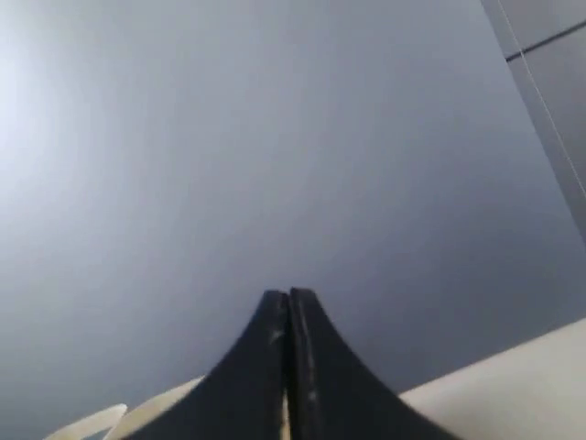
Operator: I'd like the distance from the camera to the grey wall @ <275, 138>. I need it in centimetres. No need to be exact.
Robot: Approximately 95 cm.
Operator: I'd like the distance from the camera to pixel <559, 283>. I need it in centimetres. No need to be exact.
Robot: Approximately 94 cm.
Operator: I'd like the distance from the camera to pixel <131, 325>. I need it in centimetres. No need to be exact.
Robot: Approximately 101 cm.
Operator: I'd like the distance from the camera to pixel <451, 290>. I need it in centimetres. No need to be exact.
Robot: Approximately 96 cm.
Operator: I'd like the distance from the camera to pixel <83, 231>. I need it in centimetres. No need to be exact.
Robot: Approximately 99 cm.
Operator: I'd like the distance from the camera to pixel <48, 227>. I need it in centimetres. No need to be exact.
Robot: Approximately 99 cm.
